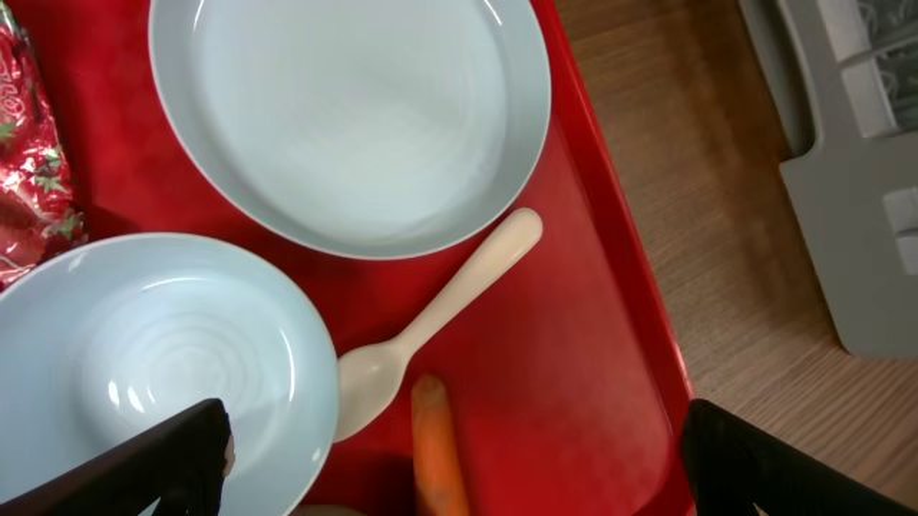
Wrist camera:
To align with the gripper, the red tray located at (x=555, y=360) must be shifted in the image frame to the left.
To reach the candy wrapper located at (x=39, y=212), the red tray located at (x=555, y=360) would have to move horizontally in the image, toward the left.
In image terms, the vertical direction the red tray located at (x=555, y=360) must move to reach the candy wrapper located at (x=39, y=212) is up.
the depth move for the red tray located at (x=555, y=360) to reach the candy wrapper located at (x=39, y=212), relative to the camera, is closer
